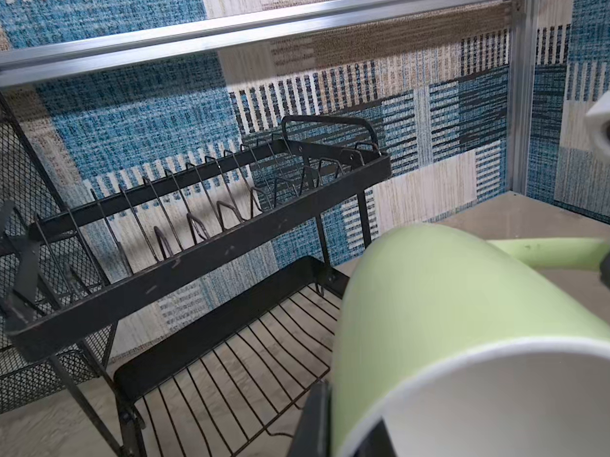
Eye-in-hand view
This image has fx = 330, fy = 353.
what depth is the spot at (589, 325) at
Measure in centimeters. Roughly 6.1 centimeters.
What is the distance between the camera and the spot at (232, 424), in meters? Roughly 0.378 meters.
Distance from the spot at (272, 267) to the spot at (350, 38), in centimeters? Roughly 38.1 centimeters.
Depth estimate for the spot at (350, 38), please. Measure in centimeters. Roughly 50.9 centimeters.
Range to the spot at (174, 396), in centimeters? Roughly 42.9 centimeters.
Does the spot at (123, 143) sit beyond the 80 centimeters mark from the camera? Nope.
